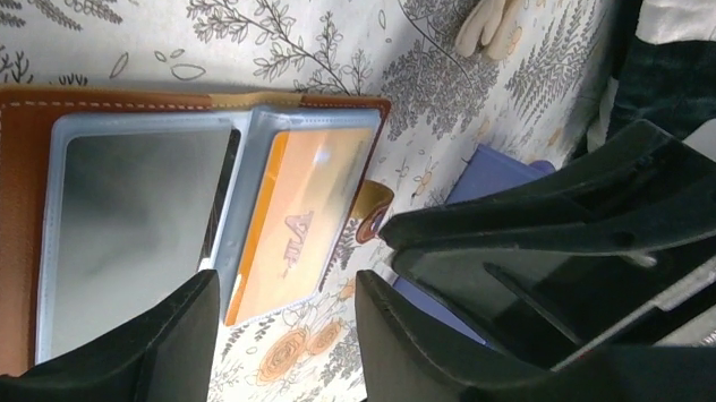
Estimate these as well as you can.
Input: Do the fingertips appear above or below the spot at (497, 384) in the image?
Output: The fingertips appear above the spot at (497, 384) in the image.
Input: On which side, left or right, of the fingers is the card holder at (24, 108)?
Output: I'm going with left.
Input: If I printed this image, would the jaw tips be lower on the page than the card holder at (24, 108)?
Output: Yes.
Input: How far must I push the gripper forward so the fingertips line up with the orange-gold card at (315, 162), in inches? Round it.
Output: Estimated 2 in.
